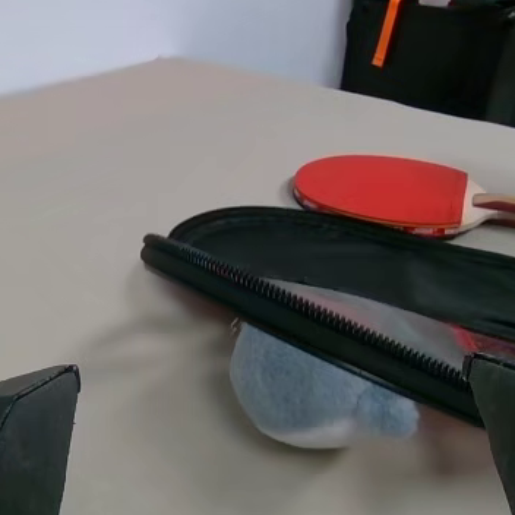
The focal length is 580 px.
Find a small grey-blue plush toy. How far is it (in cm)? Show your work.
Pixel: (309, 404)
Endpoints: (230, 367), (377, 435)
Apparent size = √((377 − 230)² + (435 − 367)²) = 162 px
Physical size ≈ 5.9 cm
Depth = focal length × physical size / apparent size = 580 × 5.9 / 162 = 21.1 cm
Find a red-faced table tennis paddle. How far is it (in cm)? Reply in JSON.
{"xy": [426, 199], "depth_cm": 45.2}
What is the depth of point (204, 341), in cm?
30.0
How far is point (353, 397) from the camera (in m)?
0.198
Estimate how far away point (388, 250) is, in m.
0.390
